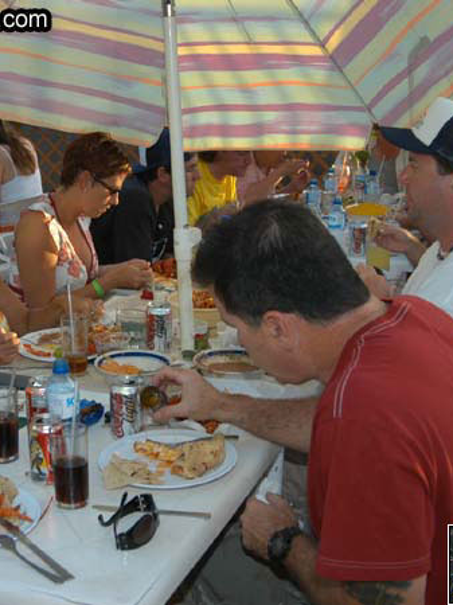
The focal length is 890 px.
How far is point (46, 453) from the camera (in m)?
2.53
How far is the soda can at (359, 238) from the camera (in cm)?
552.7
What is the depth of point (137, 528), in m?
2.25
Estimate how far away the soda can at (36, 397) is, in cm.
273.6
